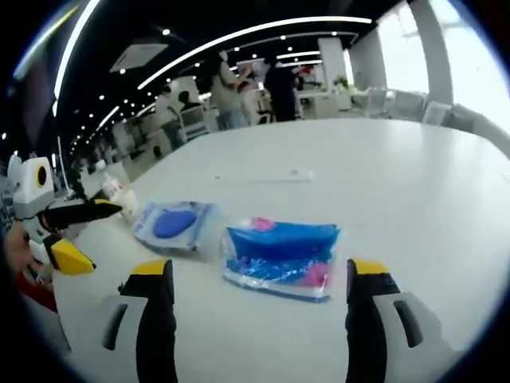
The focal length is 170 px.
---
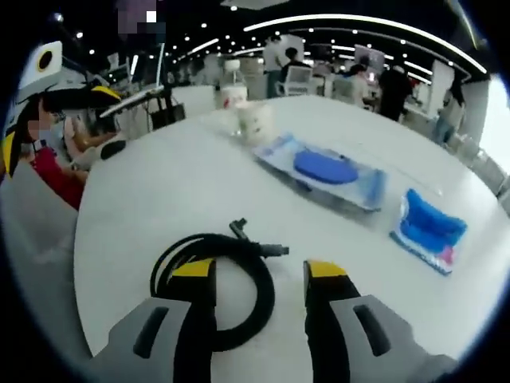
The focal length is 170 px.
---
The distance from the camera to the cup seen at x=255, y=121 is 293 mm.
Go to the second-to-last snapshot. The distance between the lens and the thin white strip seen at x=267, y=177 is 376 mm.
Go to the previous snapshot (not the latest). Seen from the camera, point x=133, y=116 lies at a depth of 3819 mm.
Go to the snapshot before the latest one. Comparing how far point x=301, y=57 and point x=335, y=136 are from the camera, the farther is point x=301, y=57.
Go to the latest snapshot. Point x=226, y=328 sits 97 mm from the camera.
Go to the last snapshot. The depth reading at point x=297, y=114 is 515 mm.
